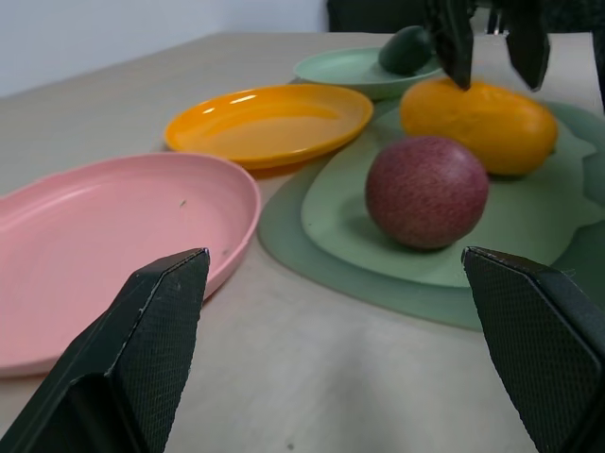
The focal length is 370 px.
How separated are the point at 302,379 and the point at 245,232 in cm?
9.5

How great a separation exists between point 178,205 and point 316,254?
4.50 inches

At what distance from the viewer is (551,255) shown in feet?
0.620

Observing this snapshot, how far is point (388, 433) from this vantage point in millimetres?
131

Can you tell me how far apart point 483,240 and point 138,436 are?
191 mm

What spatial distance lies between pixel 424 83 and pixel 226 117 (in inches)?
8.48

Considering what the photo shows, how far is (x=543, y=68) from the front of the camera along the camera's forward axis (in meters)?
0.243

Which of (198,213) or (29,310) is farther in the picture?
(198,213)

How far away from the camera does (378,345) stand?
161mm

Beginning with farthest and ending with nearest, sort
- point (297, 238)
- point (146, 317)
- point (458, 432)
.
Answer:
point (297, 238) > point (458, 432) > point (146, 317)

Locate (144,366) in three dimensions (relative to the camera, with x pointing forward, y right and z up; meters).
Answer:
(0.065, -0.028, -0.024)

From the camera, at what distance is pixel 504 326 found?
8.1 centimetres

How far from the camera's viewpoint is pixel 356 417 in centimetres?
13.7

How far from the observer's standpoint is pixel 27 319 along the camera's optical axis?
0.189 metres

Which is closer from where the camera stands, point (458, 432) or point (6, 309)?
point (458, 432)

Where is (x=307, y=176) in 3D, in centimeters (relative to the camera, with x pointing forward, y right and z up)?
(28.2, 0.4, 3.9)

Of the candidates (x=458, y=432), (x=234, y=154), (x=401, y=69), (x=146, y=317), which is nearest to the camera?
(x=146, y=317)

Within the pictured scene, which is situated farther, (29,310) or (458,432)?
(29,310)

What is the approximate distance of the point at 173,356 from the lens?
0.252 feet

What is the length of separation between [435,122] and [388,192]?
102 millimetres

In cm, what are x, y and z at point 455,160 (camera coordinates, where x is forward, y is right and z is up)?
(17.3, 7.1, 3.2)

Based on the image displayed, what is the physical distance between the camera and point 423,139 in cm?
18.3
